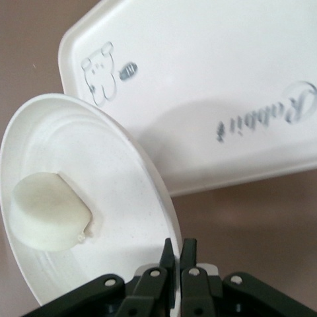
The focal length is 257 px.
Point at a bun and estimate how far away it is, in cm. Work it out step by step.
Location: (49, 209)
Endpoints: (49, 173), (55, 251)
Size in the image = √((55 - 49)² + (251 - 173)²) = 78 px
Actual size ≈ 6.3 cm
Depth = focal length × actual size / size in the image = 257 × 6.3 / 78 = 20.8 cm
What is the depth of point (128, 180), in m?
0.182
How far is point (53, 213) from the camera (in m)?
0.196
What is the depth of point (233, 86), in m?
0.215
